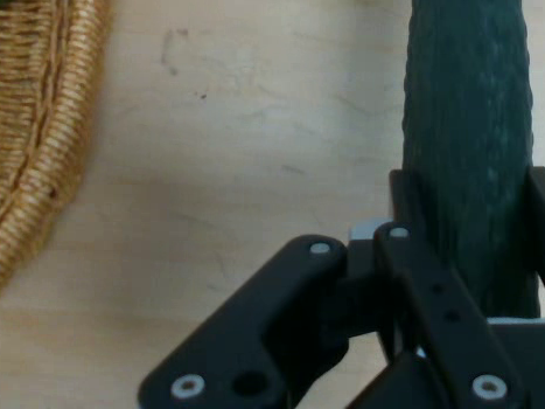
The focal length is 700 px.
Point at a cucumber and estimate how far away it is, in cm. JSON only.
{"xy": [467, 70], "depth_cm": 18.9}
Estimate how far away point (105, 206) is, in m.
0.294
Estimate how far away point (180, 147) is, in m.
0.302
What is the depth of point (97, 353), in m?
0.278
